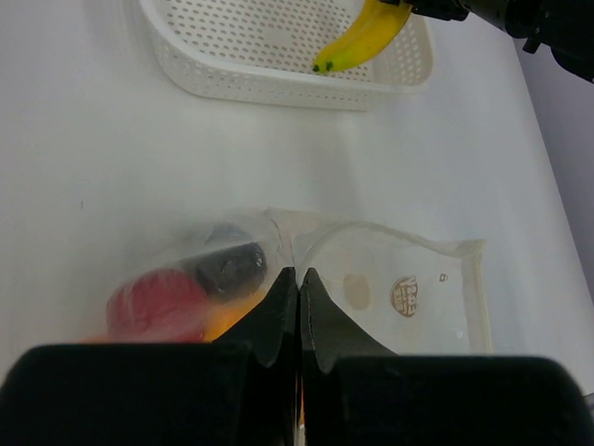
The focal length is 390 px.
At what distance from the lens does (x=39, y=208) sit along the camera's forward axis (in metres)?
0.322

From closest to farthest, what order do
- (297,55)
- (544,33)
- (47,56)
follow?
(544,33) < (47,56) < (297,55)

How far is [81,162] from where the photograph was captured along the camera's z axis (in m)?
0.347

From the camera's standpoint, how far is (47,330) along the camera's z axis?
30.1cm

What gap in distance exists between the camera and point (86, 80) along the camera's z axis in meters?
0.370

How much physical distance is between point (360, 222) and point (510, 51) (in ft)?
1.823

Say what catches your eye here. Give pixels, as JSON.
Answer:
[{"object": "red fruit", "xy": [152, 303]}, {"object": "zip-top bag", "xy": [401, 293]}]

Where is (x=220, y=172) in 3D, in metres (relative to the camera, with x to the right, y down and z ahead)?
(-0.080, -0.052, 0.405)

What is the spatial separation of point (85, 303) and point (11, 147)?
146 millimetres

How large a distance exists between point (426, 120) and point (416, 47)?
0.110 meters

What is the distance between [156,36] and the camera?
0.330 metres

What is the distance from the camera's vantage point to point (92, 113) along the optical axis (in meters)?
0.364

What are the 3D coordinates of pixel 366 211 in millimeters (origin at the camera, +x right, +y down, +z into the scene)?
(85, -14, 476)

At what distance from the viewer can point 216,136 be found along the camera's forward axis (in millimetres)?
415

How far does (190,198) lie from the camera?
38.3 centimetres

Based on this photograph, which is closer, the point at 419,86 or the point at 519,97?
the point at 419,86

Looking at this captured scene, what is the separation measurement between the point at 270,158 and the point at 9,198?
0.802ft

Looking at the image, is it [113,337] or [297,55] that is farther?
[297,55]
